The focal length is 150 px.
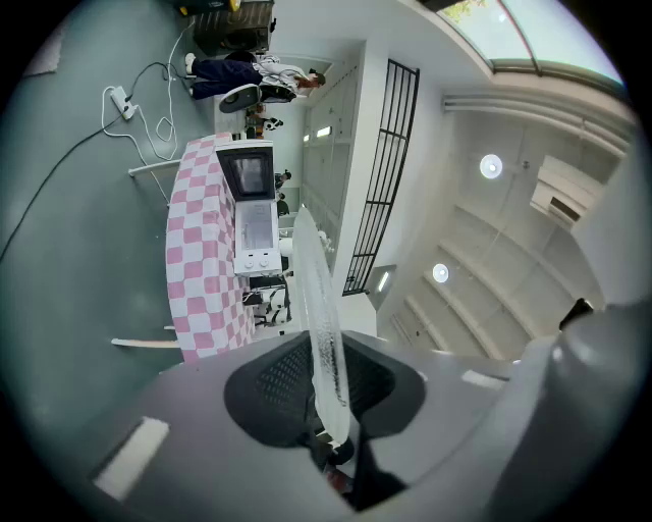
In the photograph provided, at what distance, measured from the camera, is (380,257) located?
4338 mm

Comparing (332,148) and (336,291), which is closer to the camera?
(332,148)

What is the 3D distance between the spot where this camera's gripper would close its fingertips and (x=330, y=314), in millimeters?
13

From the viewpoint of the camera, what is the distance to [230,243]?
72.6 centimetres

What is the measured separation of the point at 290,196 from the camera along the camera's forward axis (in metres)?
5.658

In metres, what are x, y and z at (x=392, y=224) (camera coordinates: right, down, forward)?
(1.788, -0.887, 3.723)

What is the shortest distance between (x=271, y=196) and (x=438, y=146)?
411.9cm

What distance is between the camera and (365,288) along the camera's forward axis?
5.087 meters

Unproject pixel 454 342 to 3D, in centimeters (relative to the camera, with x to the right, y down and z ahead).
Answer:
(400.7, 253.1, 350.6)

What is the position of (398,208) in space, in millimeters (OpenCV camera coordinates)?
(1849, -1243, 3453)

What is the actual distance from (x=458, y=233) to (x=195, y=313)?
560.0cm

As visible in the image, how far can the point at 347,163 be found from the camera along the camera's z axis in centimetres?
273.6

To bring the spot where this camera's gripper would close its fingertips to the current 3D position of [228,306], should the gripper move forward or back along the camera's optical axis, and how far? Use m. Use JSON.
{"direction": "forward", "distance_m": 0.502}

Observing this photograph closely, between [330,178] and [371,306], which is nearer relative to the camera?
[330,178]

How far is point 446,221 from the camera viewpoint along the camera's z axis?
156.18 inches

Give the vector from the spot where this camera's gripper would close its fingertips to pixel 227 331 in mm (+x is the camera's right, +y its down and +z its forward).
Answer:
(-407, 251, 439)

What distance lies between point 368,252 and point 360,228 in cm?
87.2

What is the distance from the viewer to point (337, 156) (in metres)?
3.139

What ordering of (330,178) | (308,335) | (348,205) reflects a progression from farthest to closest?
(330,178) → (348,205) → (308,335)

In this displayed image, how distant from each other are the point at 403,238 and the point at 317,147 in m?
3.669

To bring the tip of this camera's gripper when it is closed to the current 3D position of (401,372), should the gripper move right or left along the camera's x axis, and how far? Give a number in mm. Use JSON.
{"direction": "right", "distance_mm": 27}

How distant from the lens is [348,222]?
3301mm

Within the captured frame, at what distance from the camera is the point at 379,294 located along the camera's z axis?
545.4 centimetres

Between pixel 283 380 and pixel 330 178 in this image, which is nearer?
pixel 283 380

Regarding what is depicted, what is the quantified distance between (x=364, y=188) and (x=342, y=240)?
1.245 meters

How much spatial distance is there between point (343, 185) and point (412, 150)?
172.5cm

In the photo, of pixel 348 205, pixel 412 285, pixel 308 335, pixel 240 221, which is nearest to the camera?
pixel 308 335
